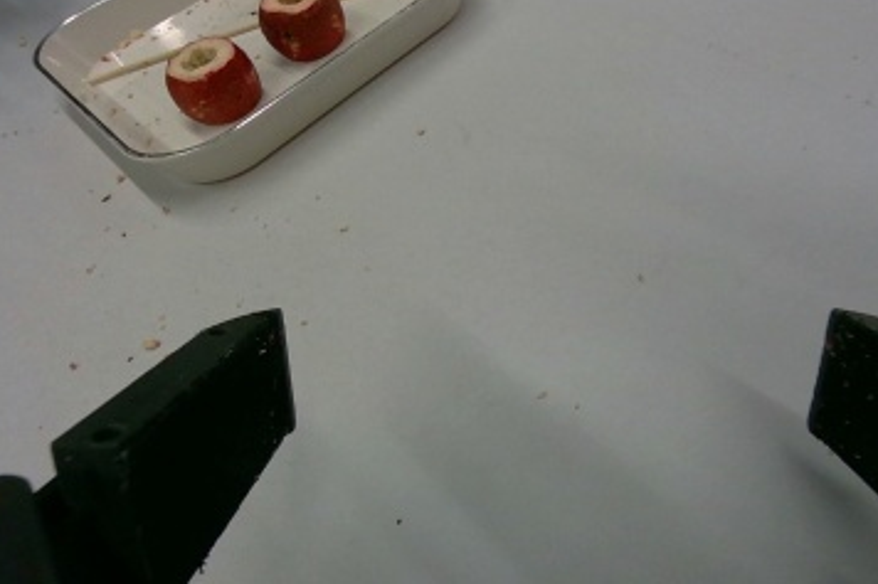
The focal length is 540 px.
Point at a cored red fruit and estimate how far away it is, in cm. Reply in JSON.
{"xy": [210, 72], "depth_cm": 18.3}
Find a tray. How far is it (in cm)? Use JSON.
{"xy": [139, 23], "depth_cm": 25.2}
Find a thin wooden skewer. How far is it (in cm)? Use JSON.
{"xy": [245, 28], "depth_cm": 23.8}
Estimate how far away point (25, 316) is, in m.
0.163
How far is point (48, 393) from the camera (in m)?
0.144
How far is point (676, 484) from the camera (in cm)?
10.4
